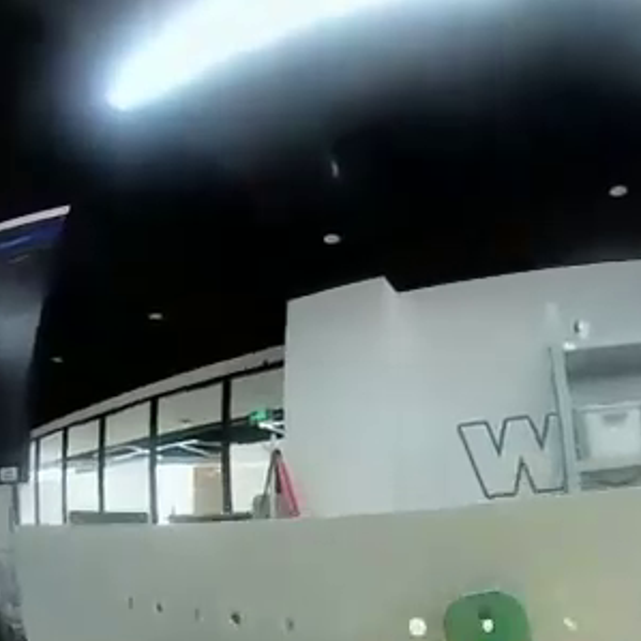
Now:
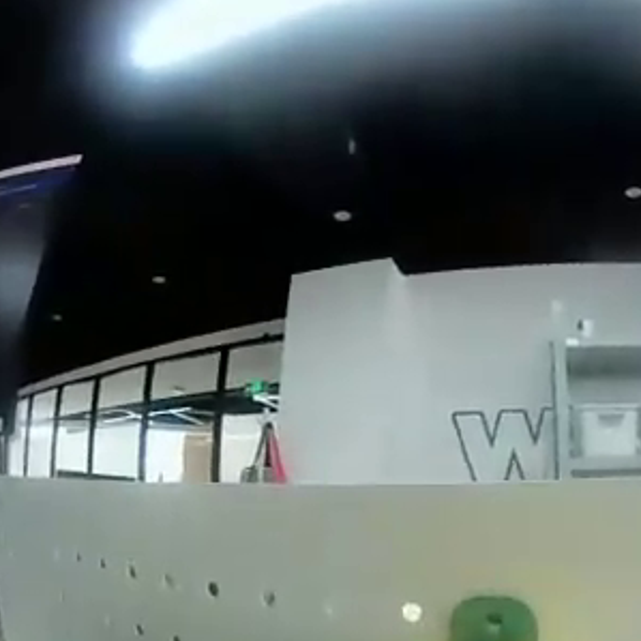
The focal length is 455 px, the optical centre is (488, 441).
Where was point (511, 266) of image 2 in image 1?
[503, 275]
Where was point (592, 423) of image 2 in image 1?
[597, 424]
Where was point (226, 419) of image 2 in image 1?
[233, 448]
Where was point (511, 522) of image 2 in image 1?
[501, 537]
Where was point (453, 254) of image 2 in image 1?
[445, 267]
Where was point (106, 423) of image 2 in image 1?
[114, 461]
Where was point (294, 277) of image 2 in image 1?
[290, 303]
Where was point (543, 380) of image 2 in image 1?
[544, 385]
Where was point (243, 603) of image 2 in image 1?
[264, 630]
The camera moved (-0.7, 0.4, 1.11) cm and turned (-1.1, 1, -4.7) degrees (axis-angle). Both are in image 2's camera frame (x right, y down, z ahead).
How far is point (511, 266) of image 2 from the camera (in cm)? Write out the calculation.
In image 1: (503, 275)
Lens distortion: too large to triangulate
Depth by eye ≈ 283.5 cm
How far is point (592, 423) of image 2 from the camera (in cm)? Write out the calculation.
In image 1: (597, 424)
Lens distortion: small
Corrected for the turn = (597, 424) rotated by (1.1, -1, 4.7) degrees = (590, 424)
Disparity in x = 590 - 592 = -2 px, too small to triangulate
Depth by eye ≈ 198.0 cm
